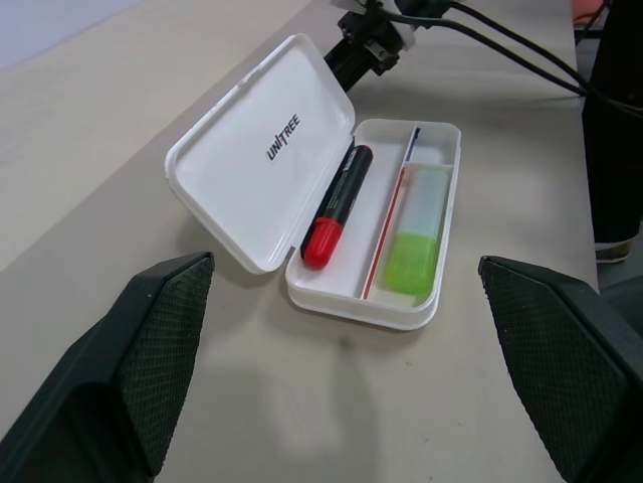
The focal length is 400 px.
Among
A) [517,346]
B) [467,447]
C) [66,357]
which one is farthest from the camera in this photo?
[467,447]

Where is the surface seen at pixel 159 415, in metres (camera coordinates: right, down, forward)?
(-0.028, 0.030, 0.069)

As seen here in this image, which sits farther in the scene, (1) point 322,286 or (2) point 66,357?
(1) point 322,286

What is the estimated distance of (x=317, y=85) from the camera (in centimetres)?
29.3

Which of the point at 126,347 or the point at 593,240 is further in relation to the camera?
the point at 593,240

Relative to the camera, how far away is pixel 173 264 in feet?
0.287

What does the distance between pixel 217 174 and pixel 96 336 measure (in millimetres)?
157

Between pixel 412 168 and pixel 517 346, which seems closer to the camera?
pixel 517 346

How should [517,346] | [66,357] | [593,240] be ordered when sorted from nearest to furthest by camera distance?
[66,357]
[517,346]
[593,240]

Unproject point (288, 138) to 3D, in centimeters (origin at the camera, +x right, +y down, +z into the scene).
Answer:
(-2.1, -6.9, 26.0)

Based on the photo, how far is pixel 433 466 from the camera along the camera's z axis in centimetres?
16.6

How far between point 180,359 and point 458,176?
259mm

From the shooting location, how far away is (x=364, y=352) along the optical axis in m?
0.207

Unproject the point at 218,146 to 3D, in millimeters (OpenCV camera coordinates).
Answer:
(-55, -52, 213)

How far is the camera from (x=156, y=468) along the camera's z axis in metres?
0.068

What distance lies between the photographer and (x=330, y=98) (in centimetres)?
30.3

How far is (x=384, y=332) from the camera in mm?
213

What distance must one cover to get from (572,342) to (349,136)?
0.895ft

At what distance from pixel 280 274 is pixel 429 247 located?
9.5 cm

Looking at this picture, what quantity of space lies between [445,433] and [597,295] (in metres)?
0.127

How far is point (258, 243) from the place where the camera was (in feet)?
0.736

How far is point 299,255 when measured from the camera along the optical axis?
24.6 centimetres

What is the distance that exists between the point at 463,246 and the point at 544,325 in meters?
0.176
